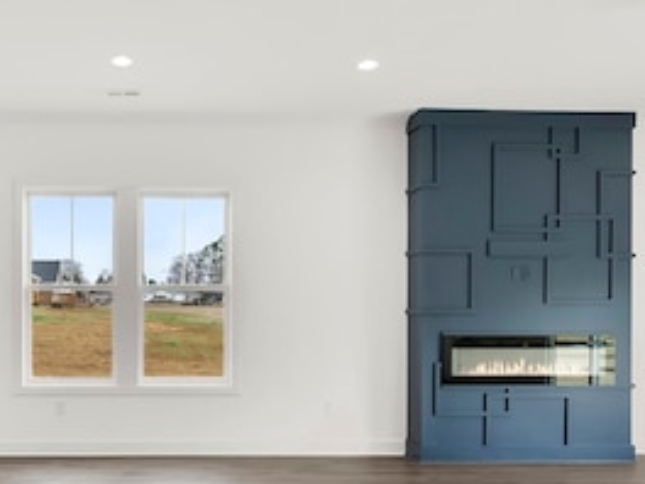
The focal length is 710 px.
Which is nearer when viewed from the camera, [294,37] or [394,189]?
[294,37]

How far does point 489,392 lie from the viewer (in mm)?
6192

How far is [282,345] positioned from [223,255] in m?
0.93

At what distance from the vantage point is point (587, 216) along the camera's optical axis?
6590 millimetres

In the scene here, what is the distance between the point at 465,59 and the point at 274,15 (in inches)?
60.0

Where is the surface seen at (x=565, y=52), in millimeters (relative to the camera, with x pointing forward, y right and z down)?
(5133, 1459, -1163)

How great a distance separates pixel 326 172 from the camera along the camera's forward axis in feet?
21.0

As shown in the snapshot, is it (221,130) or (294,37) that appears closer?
(294,37)

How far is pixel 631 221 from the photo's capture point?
22.1 ft

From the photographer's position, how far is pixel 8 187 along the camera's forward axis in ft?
18.8

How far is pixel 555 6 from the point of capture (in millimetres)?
4368

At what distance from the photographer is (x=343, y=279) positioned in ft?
20.7

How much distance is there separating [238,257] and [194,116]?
125 centimetres

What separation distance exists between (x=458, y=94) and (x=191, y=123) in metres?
2.11

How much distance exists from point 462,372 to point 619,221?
1.81 meters

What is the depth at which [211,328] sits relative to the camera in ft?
20.0

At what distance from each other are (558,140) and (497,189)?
648 mm

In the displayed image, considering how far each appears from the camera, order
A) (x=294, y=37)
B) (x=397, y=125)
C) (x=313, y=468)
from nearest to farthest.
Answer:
(x=294, y=37) < (x=313, y=468) < (x=397, y=125)

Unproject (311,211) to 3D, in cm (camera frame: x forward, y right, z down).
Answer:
(632, -14, -25)

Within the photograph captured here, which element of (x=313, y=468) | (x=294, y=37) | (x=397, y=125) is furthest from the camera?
(x=397, y=125)

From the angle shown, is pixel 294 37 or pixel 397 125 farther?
pixel 397 125

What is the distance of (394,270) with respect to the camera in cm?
643

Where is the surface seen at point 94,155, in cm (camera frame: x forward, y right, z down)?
(593, -195, -75)
